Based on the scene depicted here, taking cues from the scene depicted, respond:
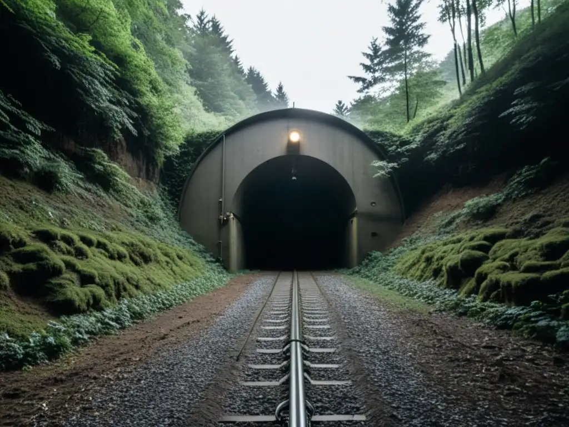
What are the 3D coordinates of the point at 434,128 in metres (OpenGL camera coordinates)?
(6.87, 3.87, -15.84)

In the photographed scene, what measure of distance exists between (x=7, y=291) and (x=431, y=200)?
15.9 meters

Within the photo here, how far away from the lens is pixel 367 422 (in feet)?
9.25

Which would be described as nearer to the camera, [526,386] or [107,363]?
[526,386]

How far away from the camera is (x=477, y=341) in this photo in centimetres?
495

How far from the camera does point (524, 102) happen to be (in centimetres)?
1041

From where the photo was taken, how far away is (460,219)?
1204 cm

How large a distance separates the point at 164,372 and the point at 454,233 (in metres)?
10.5

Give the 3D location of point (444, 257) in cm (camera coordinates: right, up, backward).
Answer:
(446, -121, -966)

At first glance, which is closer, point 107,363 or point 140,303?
point 107,363

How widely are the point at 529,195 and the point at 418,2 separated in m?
22.0

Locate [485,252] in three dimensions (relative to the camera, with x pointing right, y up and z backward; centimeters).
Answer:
(477, -93, -823)

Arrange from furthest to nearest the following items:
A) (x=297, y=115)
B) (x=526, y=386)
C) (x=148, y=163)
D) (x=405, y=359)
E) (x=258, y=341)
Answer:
(x=297, y=115) → (x=148, y=163) → (x=258, y=341) → (x=405, y=359) → (x=526, y=386)

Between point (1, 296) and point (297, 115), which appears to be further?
point (297, 115)

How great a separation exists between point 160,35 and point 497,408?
19800mm

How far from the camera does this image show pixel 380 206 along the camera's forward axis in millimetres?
17438

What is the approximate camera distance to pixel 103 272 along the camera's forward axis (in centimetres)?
671

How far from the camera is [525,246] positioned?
701cm

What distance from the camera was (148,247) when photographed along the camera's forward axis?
33.1 feet

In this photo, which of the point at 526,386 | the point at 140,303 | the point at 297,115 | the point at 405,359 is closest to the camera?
the point at 526,386

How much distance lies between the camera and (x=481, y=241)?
28.1ft

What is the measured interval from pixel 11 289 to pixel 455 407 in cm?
581

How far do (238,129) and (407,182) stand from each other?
9086mm
